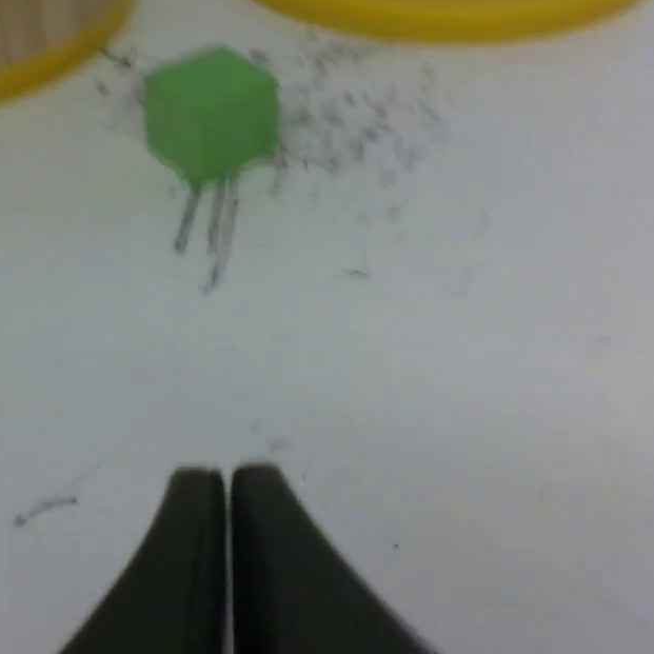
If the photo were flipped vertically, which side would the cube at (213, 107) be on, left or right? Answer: left
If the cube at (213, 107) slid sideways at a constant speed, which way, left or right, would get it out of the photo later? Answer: right
